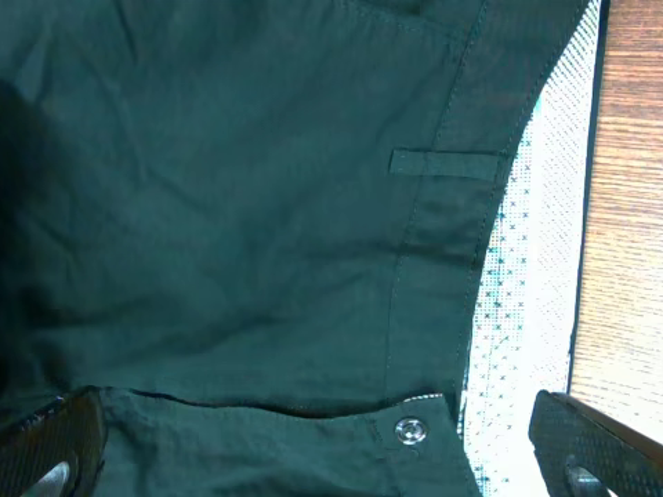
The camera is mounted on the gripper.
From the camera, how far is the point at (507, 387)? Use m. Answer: 0.213 m
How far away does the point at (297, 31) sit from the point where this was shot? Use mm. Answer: 209 mm
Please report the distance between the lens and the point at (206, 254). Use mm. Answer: 236 mm
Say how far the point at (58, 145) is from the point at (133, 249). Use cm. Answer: 7.2 cm
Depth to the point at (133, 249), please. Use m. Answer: 0.245 m
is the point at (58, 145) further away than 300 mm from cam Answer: no
